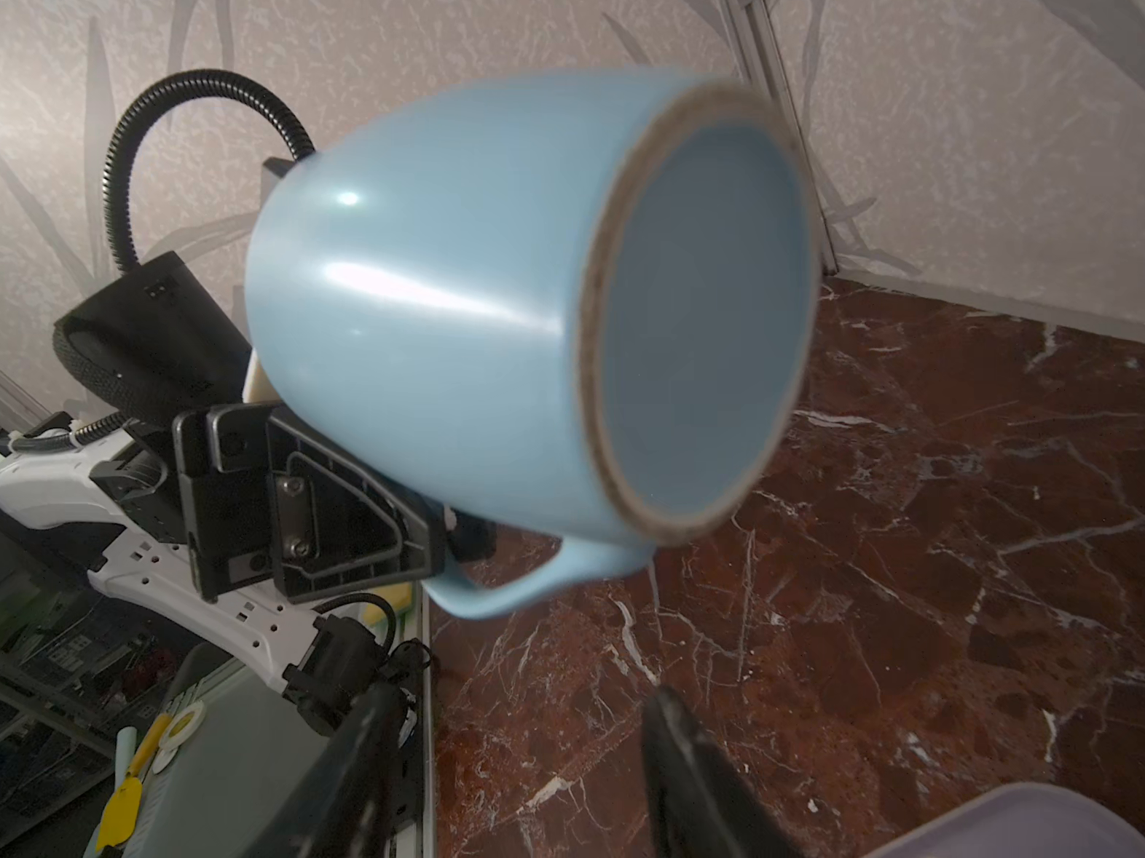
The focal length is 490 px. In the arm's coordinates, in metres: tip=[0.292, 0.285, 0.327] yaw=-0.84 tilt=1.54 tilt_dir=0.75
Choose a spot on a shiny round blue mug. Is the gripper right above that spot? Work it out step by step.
Shiny round blue mug: at (437, 302)
Spot straight below the gripper: below the image
Gap right in the image ~ 0.029 m
Gap up in the image ~ 0.007 m
Image right, in the arm's axes = (cos(yaw), sin(yaw)) = (cos(-0.84), sin(-0.84)) = (0.667, -0.745)
Image up, in the arm's axes = (-sin(yaw), cos(yaw)) = (0.745, 0.667)
Move = gap right * image right + gap up * image up = 0.029 * (0.667, -0.745) + 0.007 * (0.745, 0.667) = (0.025, -0.017) m
New position = tip + move = (0.292, 0.285) + (0.025, -0.017) = (0.317, 0.268) m
Distance to move = sqrt(0.025**2 + (-0.017)**2) = 0.030 m
Lined up (within 0.02 m)? 0.030 >= 0.02, so no
